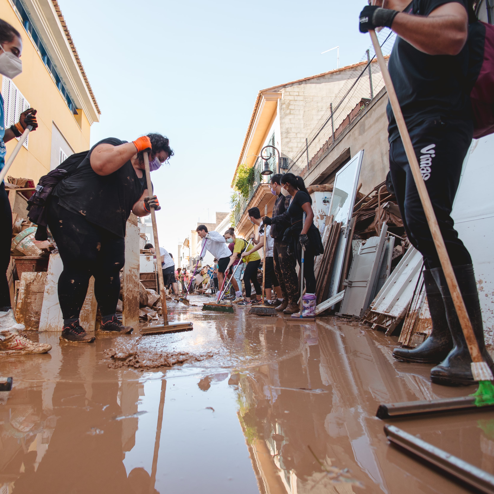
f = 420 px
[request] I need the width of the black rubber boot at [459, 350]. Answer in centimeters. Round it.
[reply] 10 cm
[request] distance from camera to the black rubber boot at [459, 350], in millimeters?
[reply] 1305 mm
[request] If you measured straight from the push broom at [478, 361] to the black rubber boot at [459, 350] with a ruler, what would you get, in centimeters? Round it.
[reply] 25 cm
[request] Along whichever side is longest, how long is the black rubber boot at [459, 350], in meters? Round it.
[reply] 0.37 m
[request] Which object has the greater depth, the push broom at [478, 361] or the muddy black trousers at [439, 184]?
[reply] the muddy black trousers
